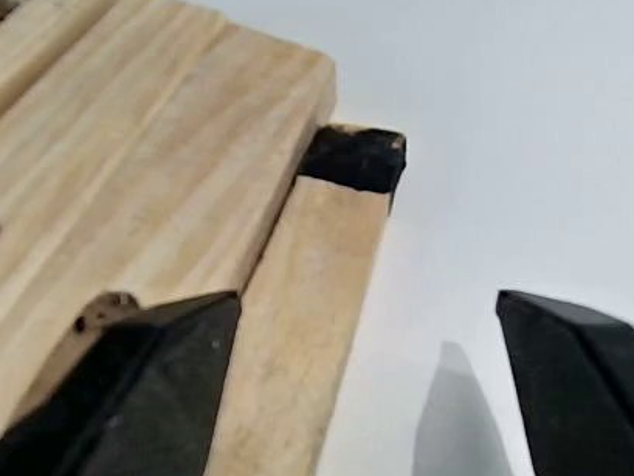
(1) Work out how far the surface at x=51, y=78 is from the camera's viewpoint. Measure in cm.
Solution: About 14 centimeters.
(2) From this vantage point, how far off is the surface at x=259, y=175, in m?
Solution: About 0.12 meters.
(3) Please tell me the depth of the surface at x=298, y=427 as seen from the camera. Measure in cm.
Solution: About 9 centimeters.
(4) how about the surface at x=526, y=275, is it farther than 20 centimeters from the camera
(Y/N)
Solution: N.
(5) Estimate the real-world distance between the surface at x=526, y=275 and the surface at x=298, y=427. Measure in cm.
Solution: About 8 centimeters.
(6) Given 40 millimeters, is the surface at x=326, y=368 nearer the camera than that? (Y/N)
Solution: N.
